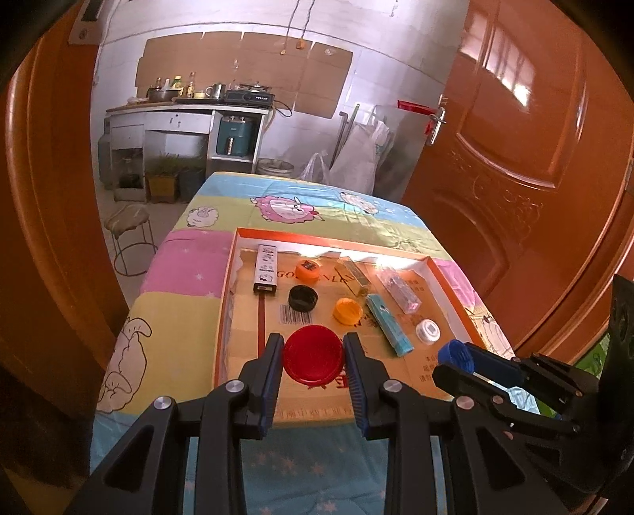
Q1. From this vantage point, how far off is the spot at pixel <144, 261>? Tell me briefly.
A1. 1064 millimeters, roughly.

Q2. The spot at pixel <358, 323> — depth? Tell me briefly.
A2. 259 millimeters.

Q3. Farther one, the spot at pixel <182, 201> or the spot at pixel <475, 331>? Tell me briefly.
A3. I think the spot at pixel <182, 201>.

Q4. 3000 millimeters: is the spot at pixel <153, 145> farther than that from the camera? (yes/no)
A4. no

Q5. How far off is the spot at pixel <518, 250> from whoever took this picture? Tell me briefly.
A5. Estimated at 496 millimeters.

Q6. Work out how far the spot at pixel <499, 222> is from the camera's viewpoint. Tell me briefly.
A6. About 562 millimeters from the camera.

